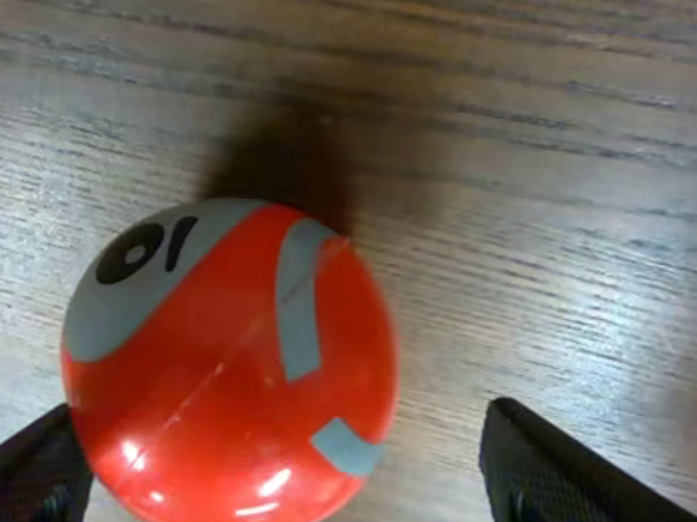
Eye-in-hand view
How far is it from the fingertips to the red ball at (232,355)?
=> 22 millimeters
